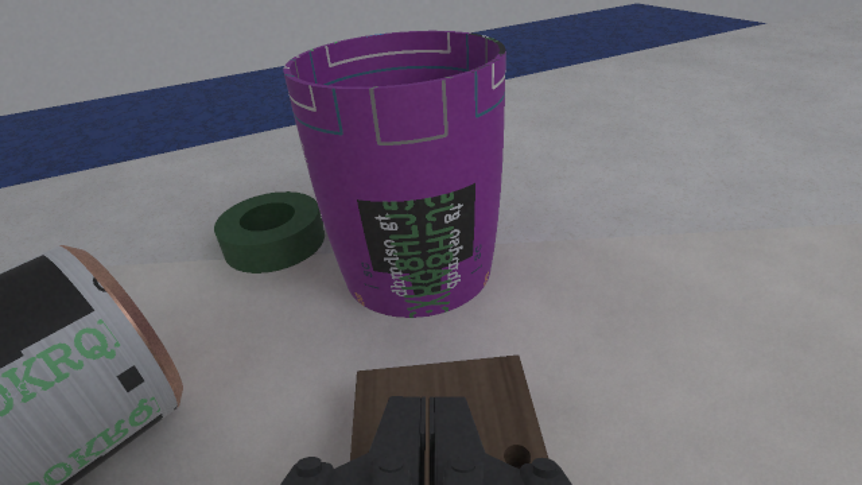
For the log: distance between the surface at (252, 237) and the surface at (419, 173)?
12.8 cm
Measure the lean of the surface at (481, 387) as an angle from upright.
90°
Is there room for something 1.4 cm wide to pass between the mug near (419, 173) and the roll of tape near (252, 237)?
Yes
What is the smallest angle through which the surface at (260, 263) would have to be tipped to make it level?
90°
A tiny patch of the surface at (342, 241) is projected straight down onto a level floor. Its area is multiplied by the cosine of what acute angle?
85°
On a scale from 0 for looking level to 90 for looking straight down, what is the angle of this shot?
34°
